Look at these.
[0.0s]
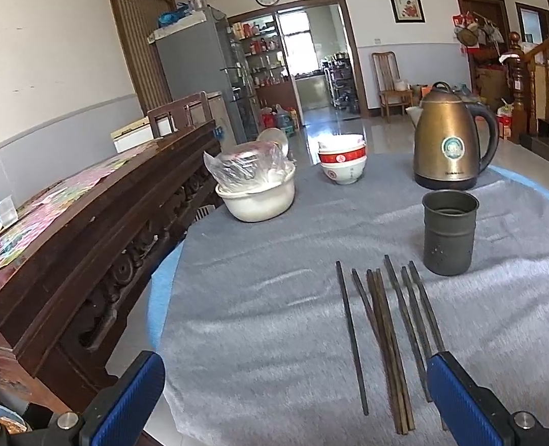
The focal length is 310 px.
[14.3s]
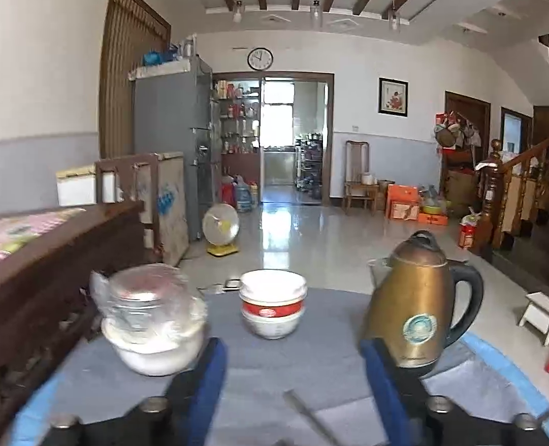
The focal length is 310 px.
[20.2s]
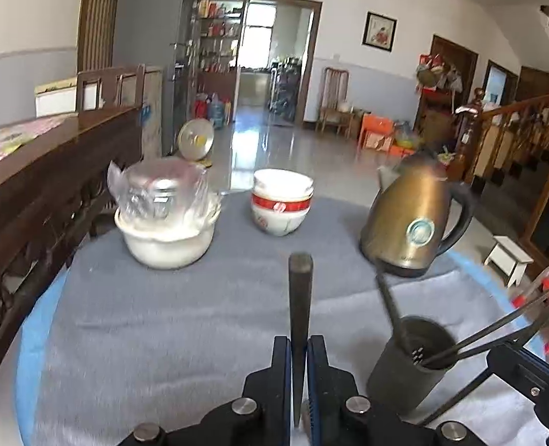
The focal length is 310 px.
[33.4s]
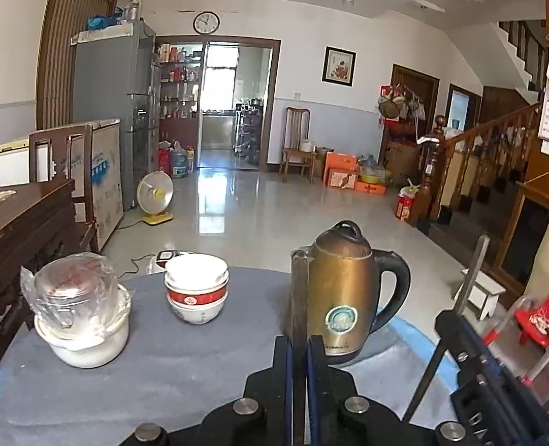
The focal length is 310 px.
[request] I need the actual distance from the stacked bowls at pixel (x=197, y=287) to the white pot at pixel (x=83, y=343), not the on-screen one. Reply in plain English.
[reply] Somewhere around 218 mm.
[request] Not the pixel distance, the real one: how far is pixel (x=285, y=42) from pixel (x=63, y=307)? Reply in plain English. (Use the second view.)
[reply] approx 4630 mm
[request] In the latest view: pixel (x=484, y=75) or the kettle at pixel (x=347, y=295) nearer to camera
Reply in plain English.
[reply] The nearer one is the kettle at pixel (x=347, y=295).
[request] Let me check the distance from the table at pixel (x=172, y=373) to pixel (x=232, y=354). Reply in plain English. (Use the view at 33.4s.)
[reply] 110 mm or so.
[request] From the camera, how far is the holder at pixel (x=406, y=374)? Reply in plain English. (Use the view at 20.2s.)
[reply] 262 mm, roughly.
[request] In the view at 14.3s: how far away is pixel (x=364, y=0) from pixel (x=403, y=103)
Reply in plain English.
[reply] They're about 1881 mm apart.
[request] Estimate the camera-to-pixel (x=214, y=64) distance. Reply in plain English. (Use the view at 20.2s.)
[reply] It's 4061 mm away.
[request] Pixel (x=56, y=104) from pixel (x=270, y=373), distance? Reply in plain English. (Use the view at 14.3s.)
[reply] Looks like 2086 mm.
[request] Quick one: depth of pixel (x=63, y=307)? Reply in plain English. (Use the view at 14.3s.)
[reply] Estimated at 508 mm.
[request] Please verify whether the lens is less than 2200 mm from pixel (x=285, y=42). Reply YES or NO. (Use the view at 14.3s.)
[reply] NO
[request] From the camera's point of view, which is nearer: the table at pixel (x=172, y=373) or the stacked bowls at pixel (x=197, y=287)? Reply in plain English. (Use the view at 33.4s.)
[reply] The table is nearer.
